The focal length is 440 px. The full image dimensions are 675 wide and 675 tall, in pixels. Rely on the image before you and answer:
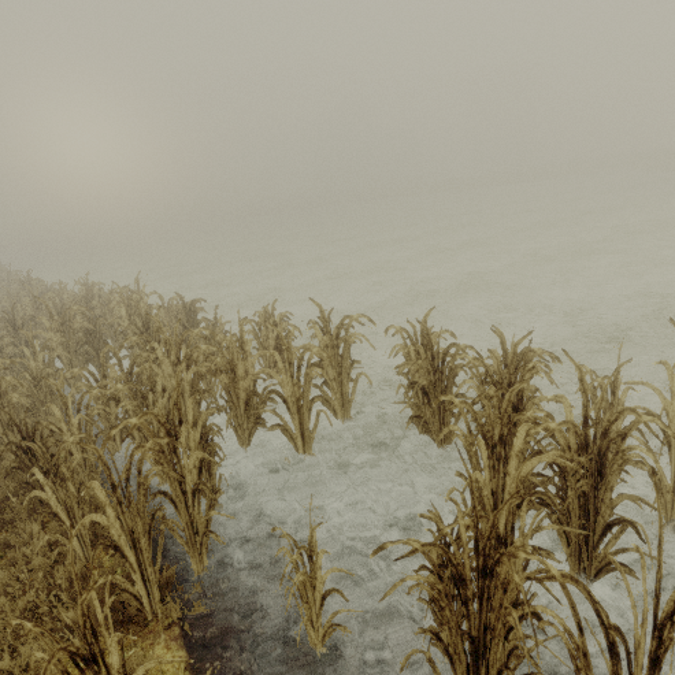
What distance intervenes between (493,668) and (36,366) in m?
7.36

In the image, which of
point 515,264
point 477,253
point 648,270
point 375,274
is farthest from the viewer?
point 477,253

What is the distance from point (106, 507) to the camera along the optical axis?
3261 millimetres

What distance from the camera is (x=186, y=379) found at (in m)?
5.68

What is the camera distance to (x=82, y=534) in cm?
423

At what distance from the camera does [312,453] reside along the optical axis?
6.04 metres

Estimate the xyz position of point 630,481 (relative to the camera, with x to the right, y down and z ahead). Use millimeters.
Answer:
(3146, 1541, 4896)

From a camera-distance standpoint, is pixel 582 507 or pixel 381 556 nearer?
pixel 582 507

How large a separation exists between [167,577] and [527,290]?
36.8 feet

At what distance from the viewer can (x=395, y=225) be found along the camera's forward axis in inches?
1292

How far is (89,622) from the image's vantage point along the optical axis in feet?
6.92

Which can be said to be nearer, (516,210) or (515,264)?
(515,264)

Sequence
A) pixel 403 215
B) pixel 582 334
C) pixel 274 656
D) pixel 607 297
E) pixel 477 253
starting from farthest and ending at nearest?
1. pixel 403 215
2. pixel 477 253
3. pixel 607 297
4. pixel 582 334
5. pixel 274 656

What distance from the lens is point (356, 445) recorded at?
20.2 feet

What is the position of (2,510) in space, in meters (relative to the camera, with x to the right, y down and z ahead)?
(-4.17, 2.13, 5.30)

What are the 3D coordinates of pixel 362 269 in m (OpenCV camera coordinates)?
(1.00, -2.89, 18.32)

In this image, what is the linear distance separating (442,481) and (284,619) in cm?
238

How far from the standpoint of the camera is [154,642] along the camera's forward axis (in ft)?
11.4
